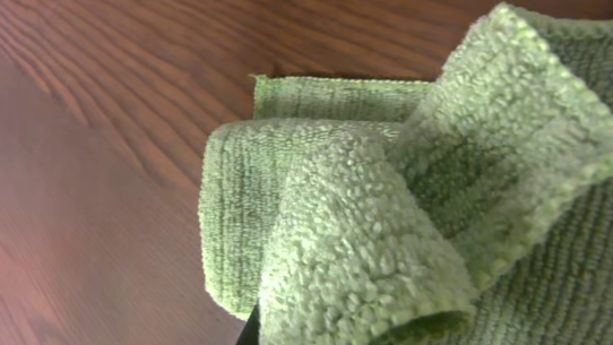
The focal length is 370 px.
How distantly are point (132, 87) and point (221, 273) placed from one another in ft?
0.463

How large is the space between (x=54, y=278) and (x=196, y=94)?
0.758 ft

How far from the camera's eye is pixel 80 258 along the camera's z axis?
0.900ft

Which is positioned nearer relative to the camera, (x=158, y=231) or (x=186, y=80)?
(x=186, y=80)

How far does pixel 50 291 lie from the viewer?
1.006ft

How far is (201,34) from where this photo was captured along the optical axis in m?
0.193

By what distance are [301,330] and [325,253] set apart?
0.016 m

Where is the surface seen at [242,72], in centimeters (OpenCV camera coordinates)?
(-3.2, -4.9, 18.0)

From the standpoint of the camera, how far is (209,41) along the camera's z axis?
0.190 meters

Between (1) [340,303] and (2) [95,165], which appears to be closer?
(1) [340,303]

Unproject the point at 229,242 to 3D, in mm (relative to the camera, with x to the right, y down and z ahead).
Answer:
(-33, 30, 153)

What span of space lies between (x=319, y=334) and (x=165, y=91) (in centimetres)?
18.5

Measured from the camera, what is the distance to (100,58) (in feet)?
0.799

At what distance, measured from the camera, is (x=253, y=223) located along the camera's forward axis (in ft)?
0.492

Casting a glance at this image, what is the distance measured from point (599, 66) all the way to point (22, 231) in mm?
426

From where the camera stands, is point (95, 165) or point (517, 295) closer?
point (517, 295)

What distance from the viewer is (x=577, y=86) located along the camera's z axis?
8.3 cm

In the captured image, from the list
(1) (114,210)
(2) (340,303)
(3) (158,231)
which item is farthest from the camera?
(1) (114,210)

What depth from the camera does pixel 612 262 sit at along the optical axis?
0.328ft

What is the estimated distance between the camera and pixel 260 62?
0.174 metres

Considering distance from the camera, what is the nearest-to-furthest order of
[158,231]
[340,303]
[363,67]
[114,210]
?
[340,303] < [363,67] < [158,231] < [114,210]

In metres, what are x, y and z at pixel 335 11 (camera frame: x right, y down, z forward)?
(0.012, -0.066, 0.153)

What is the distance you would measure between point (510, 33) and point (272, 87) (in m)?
0.101
